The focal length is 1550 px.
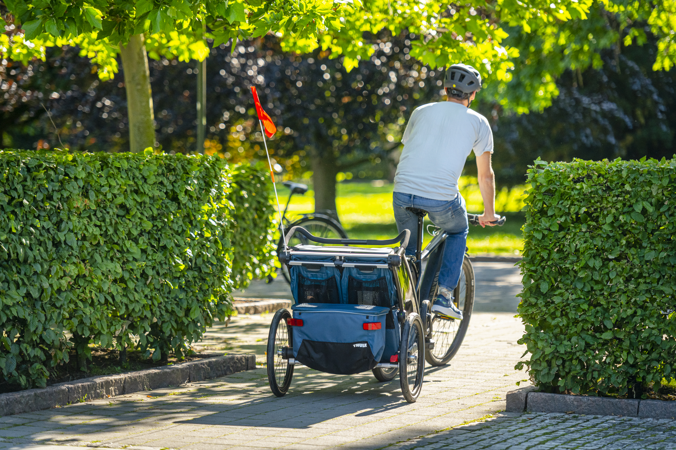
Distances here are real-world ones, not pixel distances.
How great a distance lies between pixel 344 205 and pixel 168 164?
67.7m

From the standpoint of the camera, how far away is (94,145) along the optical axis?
33375mm

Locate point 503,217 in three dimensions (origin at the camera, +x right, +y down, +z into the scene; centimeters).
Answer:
(124, -6, 1164)

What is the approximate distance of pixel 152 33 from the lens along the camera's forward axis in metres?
9.67

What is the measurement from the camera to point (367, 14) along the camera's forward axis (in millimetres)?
14812

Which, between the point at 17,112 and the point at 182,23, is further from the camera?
the point at 17,112

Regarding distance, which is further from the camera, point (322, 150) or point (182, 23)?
point (322, 150)

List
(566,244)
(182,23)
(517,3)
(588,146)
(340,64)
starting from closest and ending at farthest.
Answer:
(566,244), (182,23), (517,3), (340,64), (588,146)

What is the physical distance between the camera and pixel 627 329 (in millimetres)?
9008

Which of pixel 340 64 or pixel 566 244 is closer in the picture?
pixel 566 244

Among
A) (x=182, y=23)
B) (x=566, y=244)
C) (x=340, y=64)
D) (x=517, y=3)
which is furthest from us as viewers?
(x=340, y=64)

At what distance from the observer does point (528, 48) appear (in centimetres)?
2644

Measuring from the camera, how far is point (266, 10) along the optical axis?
10578mm

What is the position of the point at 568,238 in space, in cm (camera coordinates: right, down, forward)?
(137, 8, 920)

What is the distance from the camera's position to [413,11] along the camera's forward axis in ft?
48.1

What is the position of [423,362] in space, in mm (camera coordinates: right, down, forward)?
(573, 926, 10398)

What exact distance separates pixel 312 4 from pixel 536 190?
2.38 meters

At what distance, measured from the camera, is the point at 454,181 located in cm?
1105

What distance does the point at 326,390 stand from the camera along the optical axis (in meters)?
10.8

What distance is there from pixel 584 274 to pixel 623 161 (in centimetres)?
72

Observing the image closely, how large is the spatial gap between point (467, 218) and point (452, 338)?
1563 millimetres

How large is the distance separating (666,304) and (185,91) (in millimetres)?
24525

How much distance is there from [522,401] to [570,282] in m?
0.82
